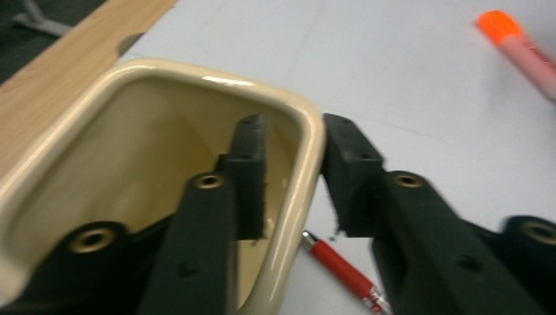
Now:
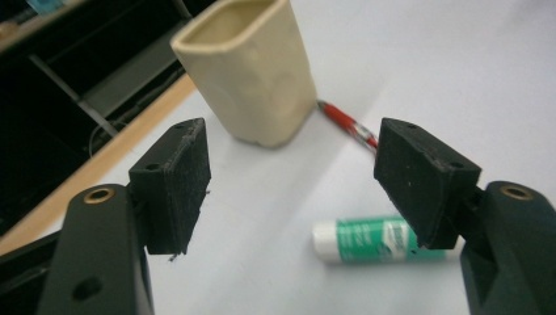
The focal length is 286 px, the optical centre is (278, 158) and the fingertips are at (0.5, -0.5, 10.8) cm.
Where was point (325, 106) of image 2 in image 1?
[313, 243]
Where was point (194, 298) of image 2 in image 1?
out of view
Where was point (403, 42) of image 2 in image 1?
[380, 118]
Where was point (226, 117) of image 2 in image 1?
out of view
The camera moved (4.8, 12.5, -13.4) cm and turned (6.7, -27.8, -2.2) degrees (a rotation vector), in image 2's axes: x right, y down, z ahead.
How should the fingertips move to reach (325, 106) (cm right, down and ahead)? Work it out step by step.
Same point in image 1: (313, 243)
Lens distortion: small
Corrected for the turn = (313, 243) rotated by (-6.7, 27.8, 2.2) degrees = (478, 309)
Shift in y = 309 − 106 = 203 px
Pixels from centre = 309 − 158 = 151 px
Depth = (focal length × move down − pixels from centre × move ahead) / shift = (286 × 12.5 − 151 × (-13.4)) / 203 = (3575 − (-2023.4)) / 203 = 5598.4 / 203 = 27.6 cm
Right of the camera = (x − centre x) × depth / focal length = (325 − 278) × 27.6 / 286 = 4.5 cm
Down from the camera = (y − centre y) × depth / focal length = (106 − 158) × 27.6 / 286 = -5.0 cm
Offset = (right, down, depth) − fingertips = (4.5, -5.0, 27.6) − (0.5, -0.5, 10.8) = (4.0, -4.5, 16.8) cm
Between the fingers? no
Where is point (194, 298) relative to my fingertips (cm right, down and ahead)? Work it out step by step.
Same point in image 1: out of view, so can't triangulate
Depth by eye ≈ 19.9 cm
Right of the camera ≈ -5.9 cm
Down from the camera ≈ 9.9 cm
Offset = (right, down, depth) − fingertips = (-5.9, 9.9, 19.9) − (0.5, -0.5, 10.8) = (-6.4, 10.4, 9.1) cm
Between the fingers? no
